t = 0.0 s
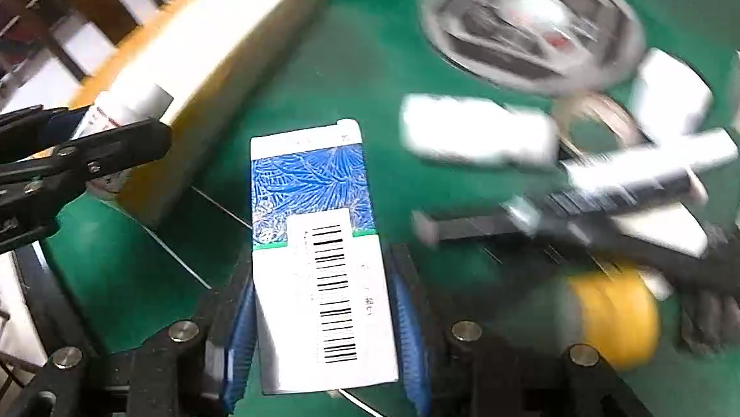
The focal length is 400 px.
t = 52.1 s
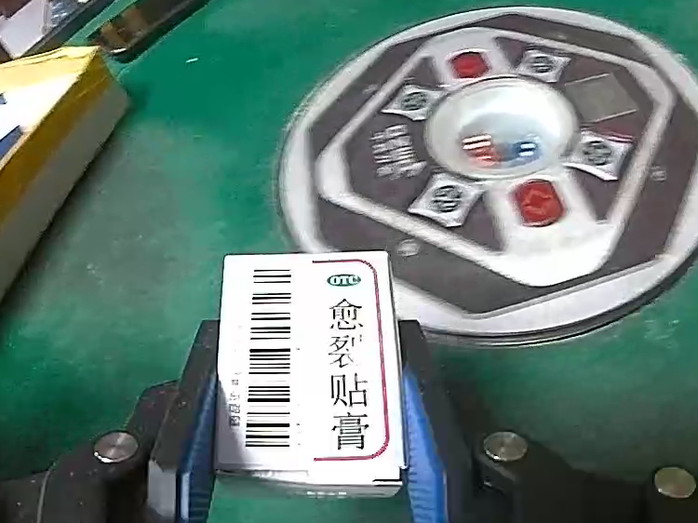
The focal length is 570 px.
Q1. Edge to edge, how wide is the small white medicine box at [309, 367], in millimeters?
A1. Probably around 35 millimeters.

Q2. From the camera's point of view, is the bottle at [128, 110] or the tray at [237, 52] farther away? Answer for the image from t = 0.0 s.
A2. The farther one is the tray.

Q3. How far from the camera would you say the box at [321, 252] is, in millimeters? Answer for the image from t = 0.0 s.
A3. Looks like 103 millimeters.

